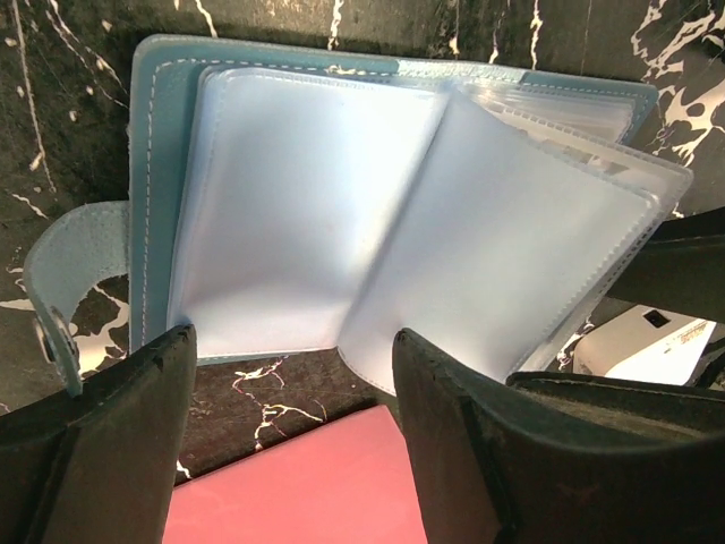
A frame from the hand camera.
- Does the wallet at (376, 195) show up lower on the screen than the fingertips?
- No.
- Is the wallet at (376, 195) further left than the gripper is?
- no
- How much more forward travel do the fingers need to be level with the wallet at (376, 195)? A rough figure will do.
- The wallet at (376, 195): 2 cm.
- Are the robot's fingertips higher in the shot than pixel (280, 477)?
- Yes.
